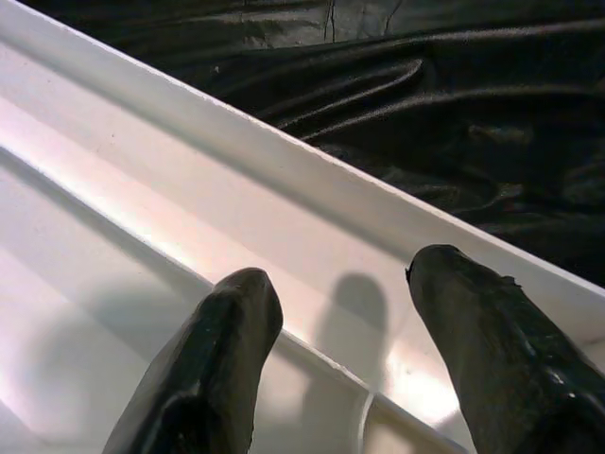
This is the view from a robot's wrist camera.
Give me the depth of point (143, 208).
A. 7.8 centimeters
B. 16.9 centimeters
B

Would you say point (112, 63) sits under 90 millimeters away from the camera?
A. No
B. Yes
A

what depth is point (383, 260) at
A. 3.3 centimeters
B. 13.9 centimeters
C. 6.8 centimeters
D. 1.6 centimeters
B

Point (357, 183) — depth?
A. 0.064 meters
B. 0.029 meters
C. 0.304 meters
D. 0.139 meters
D

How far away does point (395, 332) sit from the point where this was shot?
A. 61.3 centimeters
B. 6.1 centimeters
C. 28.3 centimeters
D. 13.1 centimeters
D

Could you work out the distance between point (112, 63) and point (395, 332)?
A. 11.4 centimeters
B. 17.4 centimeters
B

